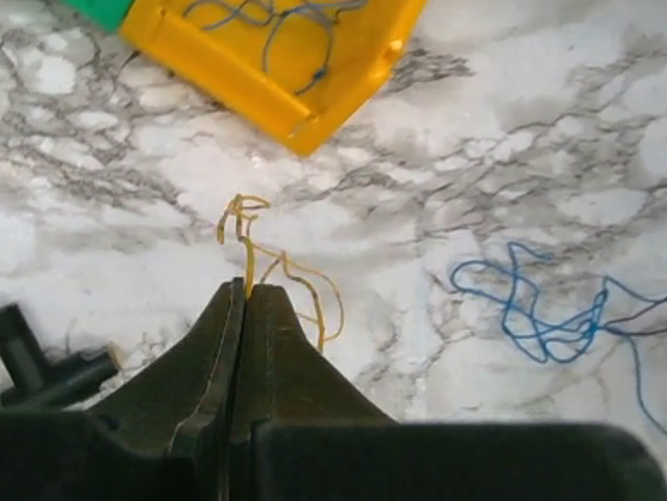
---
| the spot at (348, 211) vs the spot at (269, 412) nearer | the spot at (269, 412) |
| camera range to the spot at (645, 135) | 490 millimeters |
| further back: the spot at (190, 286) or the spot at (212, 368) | the spot at (190, 286) |
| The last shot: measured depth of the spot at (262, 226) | 392 millimeters |
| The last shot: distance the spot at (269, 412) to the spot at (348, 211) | 335 millimeters |
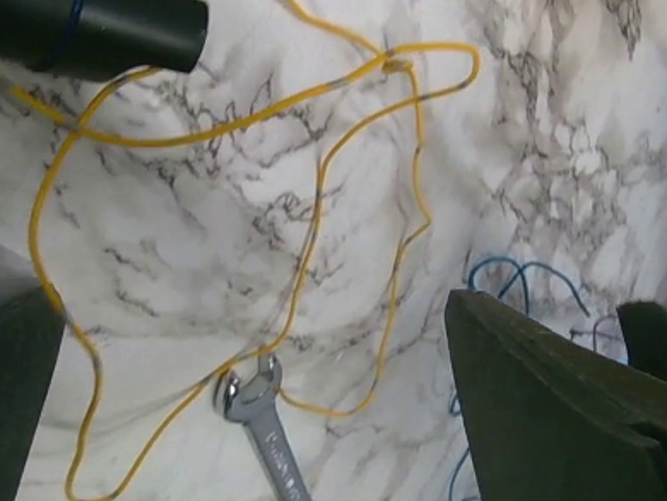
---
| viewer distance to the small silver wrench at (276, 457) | 251 millimeters |
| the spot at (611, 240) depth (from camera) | 451 millimeters |
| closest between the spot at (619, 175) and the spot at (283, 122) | the spot at (283, 122) |
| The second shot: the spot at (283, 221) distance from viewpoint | 196 millimeters |
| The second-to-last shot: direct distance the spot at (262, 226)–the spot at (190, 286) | 54 millimeters |
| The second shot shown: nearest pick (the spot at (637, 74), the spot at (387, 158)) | the spot at (387, 158) |
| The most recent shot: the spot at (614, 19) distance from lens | 301 millimeters |
